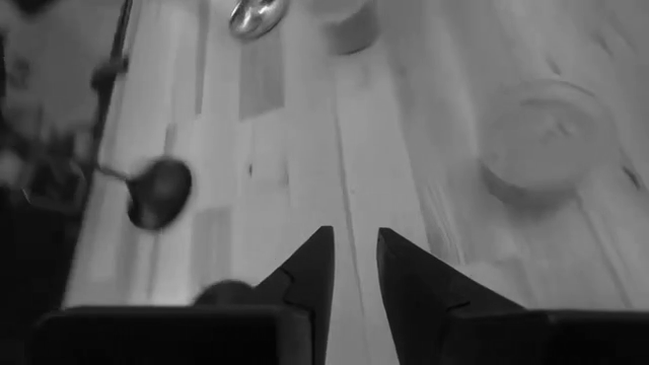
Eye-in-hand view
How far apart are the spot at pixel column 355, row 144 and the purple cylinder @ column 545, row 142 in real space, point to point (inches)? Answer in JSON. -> {"result_in": 4.4}
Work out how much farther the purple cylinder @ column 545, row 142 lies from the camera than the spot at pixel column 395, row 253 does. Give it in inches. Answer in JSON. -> {"result_in": 2.4}
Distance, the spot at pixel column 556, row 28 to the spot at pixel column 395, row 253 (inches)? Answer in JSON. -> {"result_in": 8.0}
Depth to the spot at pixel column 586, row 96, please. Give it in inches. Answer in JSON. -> {"result_in": 7.0}
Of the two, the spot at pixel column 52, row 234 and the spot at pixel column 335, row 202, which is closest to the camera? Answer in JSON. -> {"result": "spot at pixel column 335, row 202"}
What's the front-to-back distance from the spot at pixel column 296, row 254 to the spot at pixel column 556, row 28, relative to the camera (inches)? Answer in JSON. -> {"result_in": 4.6}
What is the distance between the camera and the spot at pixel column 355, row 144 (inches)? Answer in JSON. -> {"result_in": 8.9}
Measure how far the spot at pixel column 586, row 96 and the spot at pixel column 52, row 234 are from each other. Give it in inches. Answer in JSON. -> {"result_in": 17.8}
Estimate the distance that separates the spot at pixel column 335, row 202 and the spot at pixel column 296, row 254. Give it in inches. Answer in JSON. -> {"result_in": 5.3}
